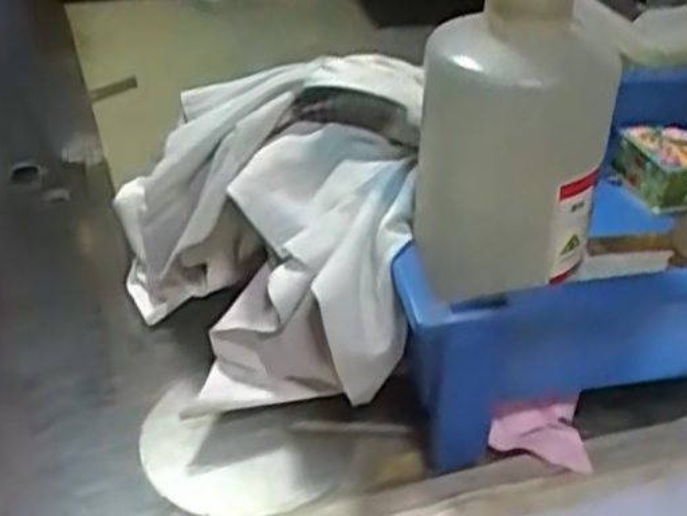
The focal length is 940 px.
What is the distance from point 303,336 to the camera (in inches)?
16.10

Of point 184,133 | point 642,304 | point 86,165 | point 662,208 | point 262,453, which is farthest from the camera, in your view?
point 86,165

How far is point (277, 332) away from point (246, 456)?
0.181 feet

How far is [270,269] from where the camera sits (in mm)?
408

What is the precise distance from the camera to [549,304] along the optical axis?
352 mm

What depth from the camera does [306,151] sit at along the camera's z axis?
41.4 cm

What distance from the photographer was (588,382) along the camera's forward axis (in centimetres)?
39.2

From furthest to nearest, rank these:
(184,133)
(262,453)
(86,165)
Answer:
(86,165), (184,133), (262,453)

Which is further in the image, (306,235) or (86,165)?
(86,165)

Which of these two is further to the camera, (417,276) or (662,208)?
(662,208)

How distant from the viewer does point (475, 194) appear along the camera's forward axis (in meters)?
0.365

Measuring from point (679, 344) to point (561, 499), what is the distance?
8.1 centimetres

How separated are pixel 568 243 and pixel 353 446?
13.5 centimetres

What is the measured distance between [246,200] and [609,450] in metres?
0.192

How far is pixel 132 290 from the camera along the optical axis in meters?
0.469

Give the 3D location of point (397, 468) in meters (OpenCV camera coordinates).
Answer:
(0.023, 0.089, 0.400)

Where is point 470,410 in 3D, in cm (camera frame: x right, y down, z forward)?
(5.1, 6.1, 37.7)

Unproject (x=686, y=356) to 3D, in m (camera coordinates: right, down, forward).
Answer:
(0.145, 0.042, 0.397)

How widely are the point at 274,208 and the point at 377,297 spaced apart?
0.231ft

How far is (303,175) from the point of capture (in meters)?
0.415

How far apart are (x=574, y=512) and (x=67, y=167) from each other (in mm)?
1156

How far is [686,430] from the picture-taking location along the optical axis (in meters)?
0.419

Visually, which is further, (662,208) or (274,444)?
(662,208)
